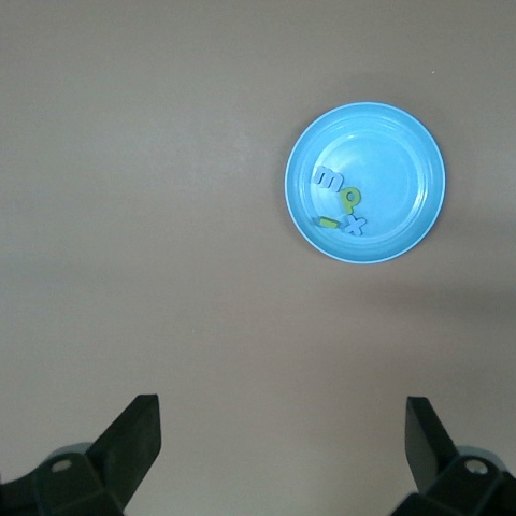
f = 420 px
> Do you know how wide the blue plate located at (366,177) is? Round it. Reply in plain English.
Just about 20cm.
